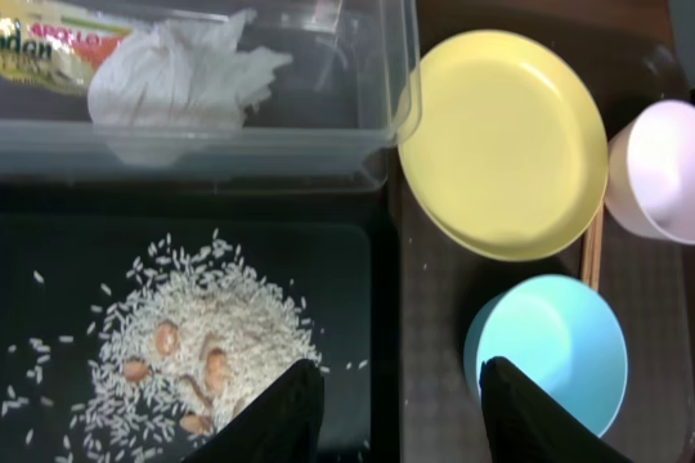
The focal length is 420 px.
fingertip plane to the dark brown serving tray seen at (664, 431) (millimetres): 173
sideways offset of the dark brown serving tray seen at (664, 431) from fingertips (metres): right by 0.23
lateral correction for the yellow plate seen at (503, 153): right
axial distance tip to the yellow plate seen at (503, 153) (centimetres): 26
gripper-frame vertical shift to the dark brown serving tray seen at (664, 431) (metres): down by 0.24
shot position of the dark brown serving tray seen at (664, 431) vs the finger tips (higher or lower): lower
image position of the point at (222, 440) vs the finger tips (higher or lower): lower
